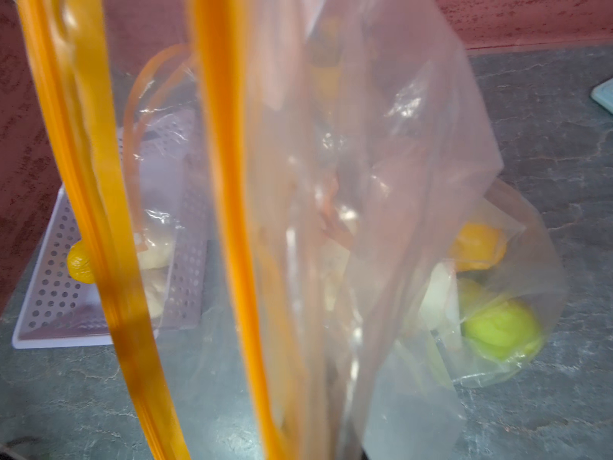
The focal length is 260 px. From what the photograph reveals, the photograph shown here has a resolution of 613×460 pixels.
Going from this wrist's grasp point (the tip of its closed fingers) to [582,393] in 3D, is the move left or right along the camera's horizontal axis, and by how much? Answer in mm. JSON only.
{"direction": "right", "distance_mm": 283}

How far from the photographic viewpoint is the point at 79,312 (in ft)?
1.510

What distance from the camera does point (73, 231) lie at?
472 millimetres

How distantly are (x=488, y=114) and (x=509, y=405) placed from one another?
36.5cm

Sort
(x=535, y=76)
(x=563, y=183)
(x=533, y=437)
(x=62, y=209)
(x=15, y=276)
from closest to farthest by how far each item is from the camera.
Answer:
1. (x=533, y=437)
2. (x=563, y=183)
3. (x=535, y=76)
4. (x=62, y=209)
5. (x=15, y=276)

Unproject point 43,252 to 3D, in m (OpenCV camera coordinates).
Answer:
(-0.417, 0.033, 0.431)

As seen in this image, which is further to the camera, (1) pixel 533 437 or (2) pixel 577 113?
(2) pixel 577 113

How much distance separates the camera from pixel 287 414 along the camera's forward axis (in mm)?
290

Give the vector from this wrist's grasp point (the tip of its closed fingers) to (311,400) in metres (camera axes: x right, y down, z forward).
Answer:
(0.001, 0.132, 0.202)

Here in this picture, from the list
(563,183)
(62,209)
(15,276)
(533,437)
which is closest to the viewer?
(533,437)

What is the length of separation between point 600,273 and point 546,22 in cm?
36.7

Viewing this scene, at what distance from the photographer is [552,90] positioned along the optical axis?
1.187ft

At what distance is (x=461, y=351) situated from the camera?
0.967ft

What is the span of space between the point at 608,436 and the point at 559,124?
35.0cm

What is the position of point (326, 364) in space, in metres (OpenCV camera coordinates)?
(0.024, 0.149, 0.309)

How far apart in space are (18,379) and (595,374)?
32.71 inches

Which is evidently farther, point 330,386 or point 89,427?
point 89,427

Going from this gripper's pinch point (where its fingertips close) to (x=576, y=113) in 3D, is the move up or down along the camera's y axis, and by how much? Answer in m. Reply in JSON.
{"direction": "up", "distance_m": 0.202}

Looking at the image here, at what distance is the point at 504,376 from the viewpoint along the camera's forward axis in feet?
0.916

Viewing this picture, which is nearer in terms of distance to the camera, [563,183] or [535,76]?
[563,183]

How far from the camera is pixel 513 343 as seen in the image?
0.280 meters

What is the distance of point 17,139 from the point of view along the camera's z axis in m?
0.569

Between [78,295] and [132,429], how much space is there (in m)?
0.231

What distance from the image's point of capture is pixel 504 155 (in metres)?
0.353

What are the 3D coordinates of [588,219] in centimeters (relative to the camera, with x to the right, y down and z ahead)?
(35.0, -1.1, 30.1)

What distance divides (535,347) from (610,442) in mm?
91

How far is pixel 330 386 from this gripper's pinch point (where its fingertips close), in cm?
24.3
